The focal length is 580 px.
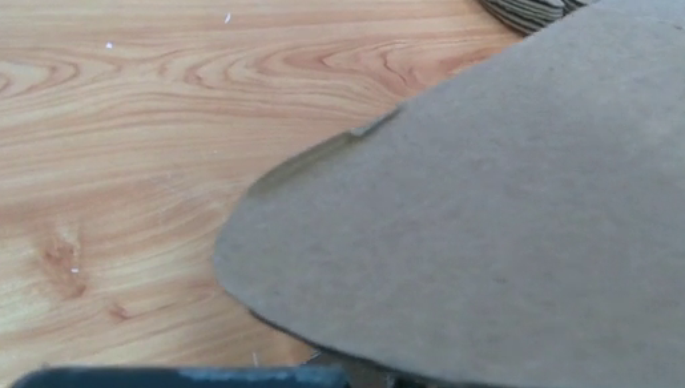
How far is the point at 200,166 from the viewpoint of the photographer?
0.30 metres

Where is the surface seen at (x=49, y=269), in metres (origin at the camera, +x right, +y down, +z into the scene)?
(-0.123, 0.032, 0.267)

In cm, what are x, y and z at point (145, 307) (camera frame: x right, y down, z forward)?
(-8.5, 5.0, 27.0)

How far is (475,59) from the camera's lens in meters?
0.38

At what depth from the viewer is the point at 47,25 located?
1.028 ft

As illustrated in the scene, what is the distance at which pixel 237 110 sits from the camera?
32.0 cm

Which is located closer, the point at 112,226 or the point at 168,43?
the point at 112,226

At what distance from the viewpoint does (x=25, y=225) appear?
27.3 cm

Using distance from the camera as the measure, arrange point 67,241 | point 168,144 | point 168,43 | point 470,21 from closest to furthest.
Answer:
point 67,241 < point 168,144 < point 168,43 < point 470,21

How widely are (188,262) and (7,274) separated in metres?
0.07

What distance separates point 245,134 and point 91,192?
7.7 cm

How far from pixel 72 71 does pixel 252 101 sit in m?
0.09

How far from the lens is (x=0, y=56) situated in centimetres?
30.1

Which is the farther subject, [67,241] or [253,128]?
[253,128]

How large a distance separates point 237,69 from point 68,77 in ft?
0.26

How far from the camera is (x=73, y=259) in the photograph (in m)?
0.27

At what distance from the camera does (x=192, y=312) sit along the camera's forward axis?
0.895ft

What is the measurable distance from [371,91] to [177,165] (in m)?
0.12

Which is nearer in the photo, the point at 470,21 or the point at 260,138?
the point at 260,138

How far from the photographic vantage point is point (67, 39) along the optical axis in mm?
313

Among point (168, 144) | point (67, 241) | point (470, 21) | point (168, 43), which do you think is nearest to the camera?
point (67, 241)

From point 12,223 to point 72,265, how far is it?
0.100ft

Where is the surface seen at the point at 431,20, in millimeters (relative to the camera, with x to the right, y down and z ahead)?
(61, -117, 384)
